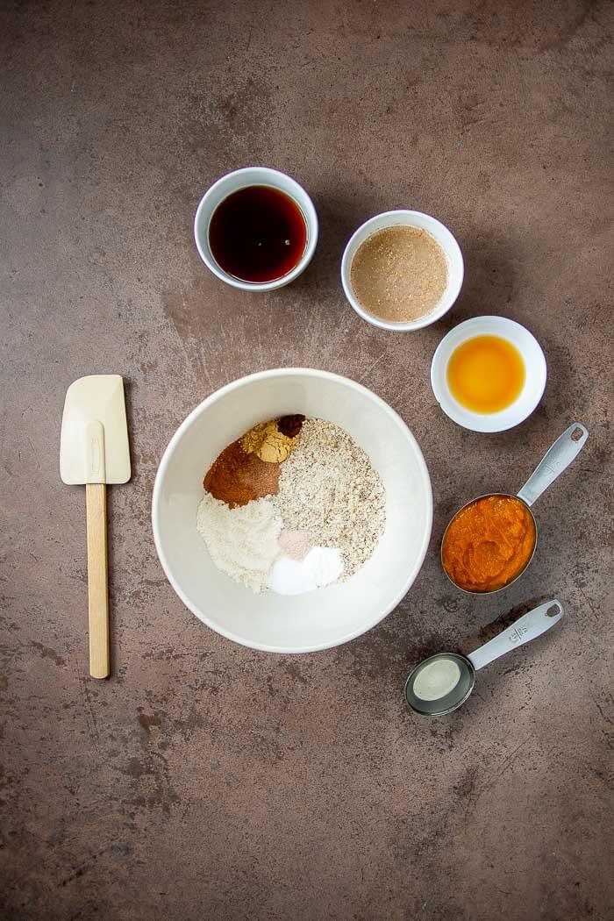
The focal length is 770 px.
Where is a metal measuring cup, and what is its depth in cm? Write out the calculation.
Pixel: (534, 489)
Edges: (457, 588), (583, 425)
Size in the image = sqrt((583 - 457)^2 + (588 - 425)^2) = 206 px
Real size: about 16.7 cm
Depth = focal length * real size / size in the image = 770 * 16.7 / 206 = 62.4 cm
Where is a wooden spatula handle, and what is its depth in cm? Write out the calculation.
Pixel: (96, 578)
Edges: (95, 482), (98, 676)
Size in the image = sqrt((98 - 95)^2 + (676 - 482)^2) = 194 px
Real size: about 15.8 cm
Depth = focal length * real size / size in the image = 770 * 15.8 / 194 = 62.7 cm
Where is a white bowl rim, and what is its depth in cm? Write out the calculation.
Pixel: (242, 384)
Edges: (242, 379), (345, 641)
Size in the image = sqrt((345 - 242)^2 + (641 - 379)^2) = 282 px
Real size: about 19.3 cm
Depth = focal length * real size / size in the image = 770 * 19.3 / 282 = 52.7 cm
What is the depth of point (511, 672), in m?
0.645
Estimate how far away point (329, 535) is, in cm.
58.8
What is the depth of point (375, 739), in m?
0.648
